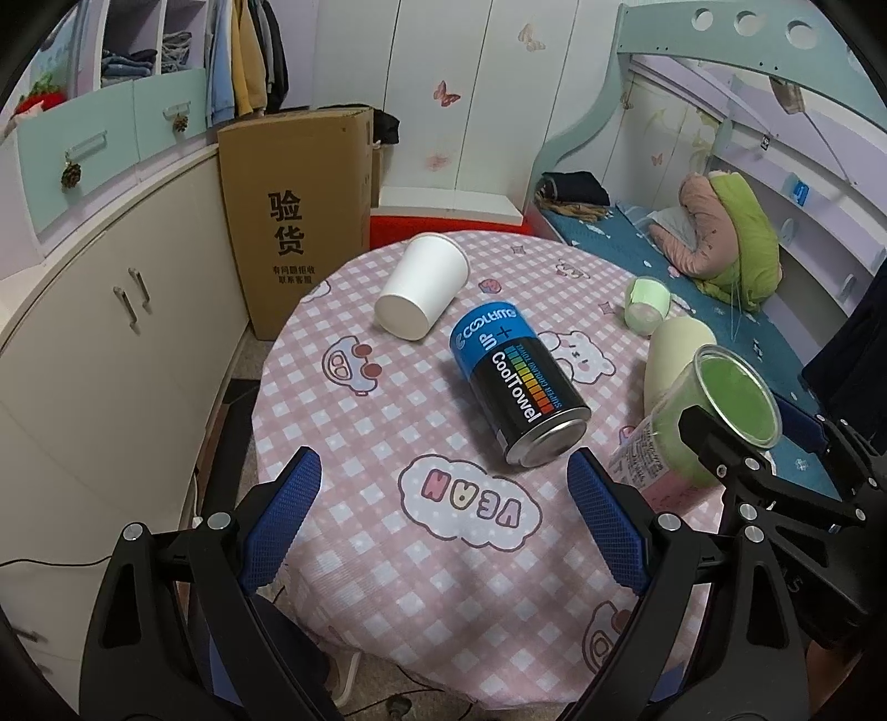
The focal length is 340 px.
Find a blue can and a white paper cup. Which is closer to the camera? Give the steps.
Blue can: at (531, 404), depth: about 19.5 cm
White paper cup: at (432, 269), depth: about 29.2 cm
Compare the depths: 19.5 < 29.2
Closer: blue can
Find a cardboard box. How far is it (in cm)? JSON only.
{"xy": [297, 173], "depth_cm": 78.5}
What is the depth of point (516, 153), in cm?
143.1
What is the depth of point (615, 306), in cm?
39.4
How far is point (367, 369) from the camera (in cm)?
27.6
